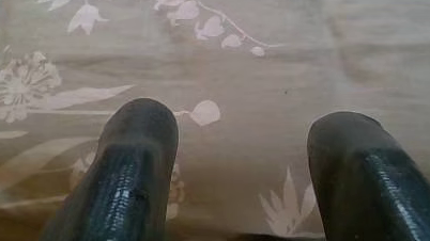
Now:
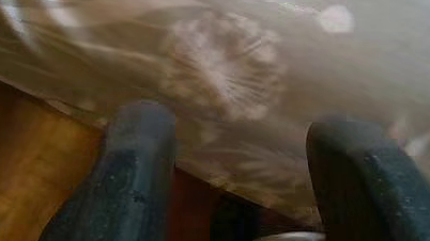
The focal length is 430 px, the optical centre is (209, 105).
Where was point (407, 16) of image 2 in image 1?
[262, 89]
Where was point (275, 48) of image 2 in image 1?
hidden
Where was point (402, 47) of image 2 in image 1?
[267, 115]
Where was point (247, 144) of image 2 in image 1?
out of view
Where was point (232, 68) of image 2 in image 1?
hidden
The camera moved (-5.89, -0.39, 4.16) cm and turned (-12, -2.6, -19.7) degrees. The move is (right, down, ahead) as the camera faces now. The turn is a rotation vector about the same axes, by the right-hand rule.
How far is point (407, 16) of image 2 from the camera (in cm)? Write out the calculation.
Same point in image 1: (262, 89)
Lens distortion: small
Corrected for the turn = (262, 89) rotated by (12, 2.6, 19.7) degrees = (301, 21)
Parallax in x = 301 − 407 = -106 px
Pixels from centre = 301 − 209 = 92 px
Depth = (focal length × move right − pixels from centre × move ahead) / parallax = (430 × (-5.89) − 92 × 4.16) / (-106) = (-2532.7 − 382.72) / (-106) = -2915.42 / (-106) = 27.5 cm
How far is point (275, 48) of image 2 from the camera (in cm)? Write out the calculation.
Same point in image 1: hidden, so can't triangulate
Depth ≈ 27.0 cm
